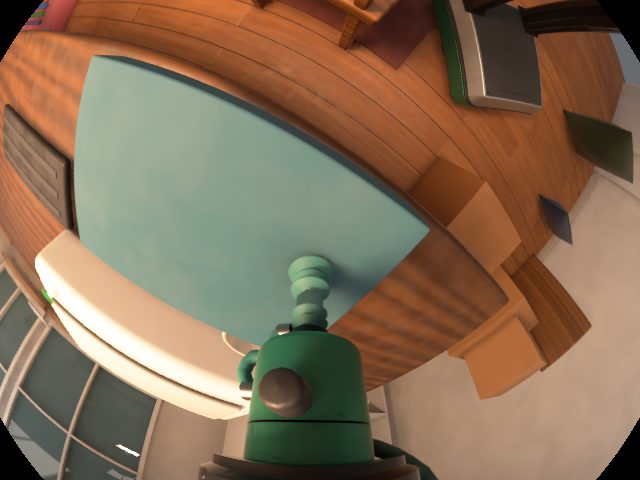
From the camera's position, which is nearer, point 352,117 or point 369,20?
point 369,20

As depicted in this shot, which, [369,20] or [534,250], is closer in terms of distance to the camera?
[369,20]

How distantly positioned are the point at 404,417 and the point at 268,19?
3.118 m

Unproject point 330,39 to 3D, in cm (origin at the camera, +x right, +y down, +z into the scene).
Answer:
(4.3, -82.4, 64.1)

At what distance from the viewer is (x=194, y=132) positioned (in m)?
0.080

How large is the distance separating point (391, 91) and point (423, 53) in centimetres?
26.2

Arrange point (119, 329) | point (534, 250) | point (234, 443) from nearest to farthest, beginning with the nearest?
point (119, 329) < point (234, 443) < point (534, 250)

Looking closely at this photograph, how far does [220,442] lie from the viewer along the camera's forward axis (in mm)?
1443

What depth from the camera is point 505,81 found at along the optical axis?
1.567 feet

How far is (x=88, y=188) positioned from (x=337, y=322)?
0.376 meters

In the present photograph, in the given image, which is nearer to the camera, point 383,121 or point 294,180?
point 294,180

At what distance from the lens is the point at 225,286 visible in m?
0.131

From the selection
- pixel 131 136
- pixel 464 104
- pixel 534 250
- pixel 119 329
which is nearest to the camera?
pixel 131 136

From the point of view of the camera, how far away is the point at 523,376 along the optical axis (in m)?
0.607

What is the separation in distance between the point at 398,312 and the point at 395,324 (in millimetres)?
37

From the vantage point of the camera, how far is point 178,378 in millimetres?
261

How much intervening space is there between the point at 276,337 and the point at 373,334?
36.9cm

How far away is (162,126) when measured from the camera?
0.077 metres

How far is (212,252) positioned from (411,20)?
113.5 centimetres

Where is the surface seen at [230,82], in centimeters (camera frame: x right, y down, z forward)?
(-9.2, -16.2, 17.3)

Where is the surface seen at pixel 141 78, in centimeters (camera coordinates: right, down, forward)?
(-8.7, -7.9, 6.1)

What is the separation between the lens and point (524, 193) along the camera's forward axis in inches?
38.65

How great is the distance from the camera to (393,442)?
1.494 m
